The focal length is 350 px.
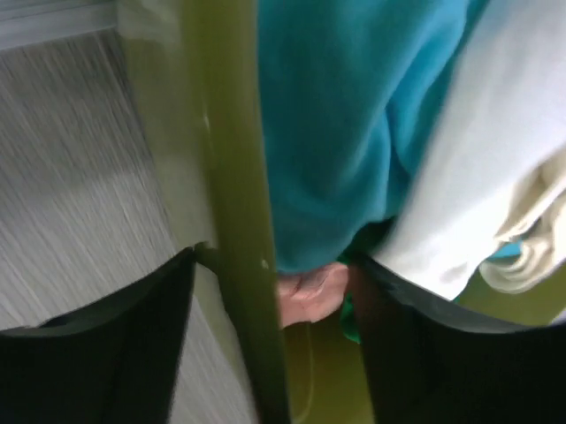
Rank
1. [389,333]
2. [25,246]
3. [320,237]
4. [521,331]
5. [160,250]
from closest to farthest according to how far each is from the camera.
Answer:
[521,331], [389,333], [320,237], [25,246], [160,250]

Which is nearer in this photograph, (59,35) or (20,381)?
(20,381)

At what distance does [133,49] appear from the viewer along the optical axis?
154mm

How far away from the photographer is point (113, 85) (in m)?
0.18

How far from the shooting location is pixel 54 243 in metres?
0.20

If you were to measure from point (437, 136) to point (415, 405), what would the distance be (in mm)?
103

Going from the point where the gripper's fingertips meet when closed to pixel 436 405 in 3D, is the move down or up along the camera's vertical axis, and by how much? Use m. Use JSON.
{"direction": "down", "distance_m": 0.022}

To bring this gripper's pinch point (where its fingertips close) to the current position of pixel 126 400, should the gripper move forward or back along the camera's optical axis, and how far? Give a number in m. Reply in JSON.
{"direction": "back", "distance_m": 0.072}

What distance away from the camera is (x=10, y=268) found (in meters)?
0.19

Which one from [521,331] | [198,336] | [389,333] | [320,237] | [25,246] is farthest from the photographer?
[198,336]

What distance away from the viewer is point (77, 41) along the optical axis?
169 mm

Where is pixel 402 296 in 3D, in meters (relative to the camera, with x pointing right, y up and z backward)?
(0.032, -0.022, -0.094)

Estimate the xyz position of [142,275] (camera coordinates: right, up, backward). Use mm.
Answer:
(-98, -42, -240)

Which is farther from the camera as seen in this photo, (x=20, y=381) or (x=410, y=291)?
(x=410, y=291)

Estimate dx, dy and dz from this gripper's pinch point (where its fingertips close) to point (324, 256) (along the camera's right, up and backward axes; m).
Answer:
(0.020, 0.000, 0.005)

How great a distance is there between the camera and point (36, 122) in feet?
0.56

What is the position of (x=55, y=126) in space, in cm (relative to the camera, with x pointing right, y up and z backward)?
(-11.8, 4.5, -17.7)

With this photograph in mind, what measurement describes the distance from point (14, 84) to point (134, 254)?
0.12 meters

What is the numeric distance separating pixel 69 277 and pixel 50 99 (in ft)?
0.35

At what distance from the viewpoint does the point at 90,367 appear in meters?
0.06

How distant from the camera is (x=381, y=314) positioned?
0.10 metres

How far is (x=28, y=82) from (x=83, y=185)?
57mm

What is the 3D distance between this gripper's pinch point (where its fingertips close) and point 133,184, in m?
0.11

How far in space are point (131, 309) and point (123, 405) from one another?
21mm

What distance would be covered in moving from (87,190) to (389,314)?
0.588ft

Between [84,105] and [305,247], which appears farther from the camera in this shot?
[84,105]

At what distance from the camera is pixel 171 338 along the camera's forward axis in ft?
0.36
